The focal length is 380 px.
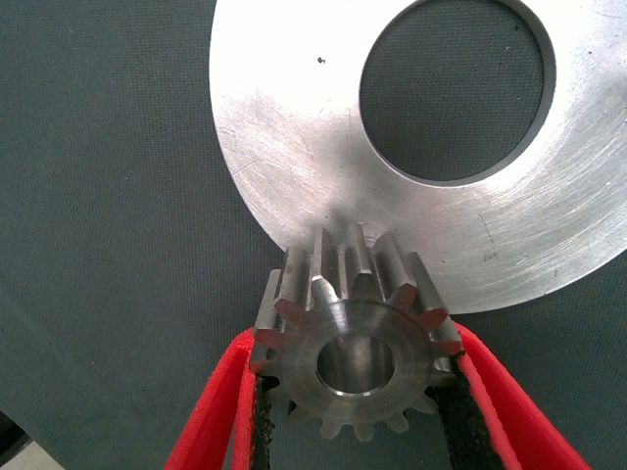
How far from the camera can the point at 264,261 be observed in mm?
131

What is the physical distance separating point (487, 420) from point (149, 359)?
133mm

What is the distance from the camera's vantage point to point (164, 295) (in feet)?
0.463

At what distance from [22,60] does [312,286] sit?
0.120 metres

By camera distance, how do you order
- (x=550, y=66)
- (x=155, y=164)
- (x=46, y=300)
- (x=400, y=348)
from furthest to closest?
(x=46, y=300) → (x=155, y=164) → (x=550, y=66) → (x=400, y=348)

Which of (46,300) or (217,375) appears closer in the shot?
(217,375)

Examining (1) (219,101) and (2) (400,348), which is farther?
(1) (219,101)

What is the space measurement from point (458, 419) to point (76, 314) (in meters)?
0.145

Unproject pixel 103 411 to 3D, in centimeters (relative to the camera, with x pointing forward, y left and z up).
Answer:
(16.6, 9.5, -7.6)

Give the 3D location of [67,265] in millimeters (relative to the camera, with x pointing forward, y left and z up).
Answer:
(141, 94, -9)

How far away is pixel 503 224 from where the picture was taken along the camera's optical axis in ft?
0.363

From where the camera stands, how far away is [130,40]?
110 millimetres

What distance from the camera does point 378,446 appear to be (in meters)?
0.156

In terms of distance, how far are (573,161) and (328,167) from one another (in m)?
0.067

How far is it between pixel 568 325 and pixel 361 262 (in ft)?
0.313

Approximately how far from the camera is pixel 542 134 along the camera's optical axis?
3.99 inches

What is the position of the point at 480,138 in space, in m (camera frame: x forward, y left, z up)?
(0.108, -0.047, 0.030)

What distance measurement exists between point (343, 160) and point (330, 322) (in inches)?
2.18

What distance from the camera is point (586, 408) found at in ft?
0.451

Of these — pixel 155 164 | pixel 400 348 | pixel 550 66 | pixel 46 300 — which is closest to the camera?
pixel 400 348

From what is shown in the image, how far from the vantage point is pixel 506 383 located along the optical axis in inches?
2.72

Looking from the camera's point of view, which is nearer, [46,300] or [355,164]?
[355,164]

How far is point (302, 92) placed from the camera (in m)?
0.105
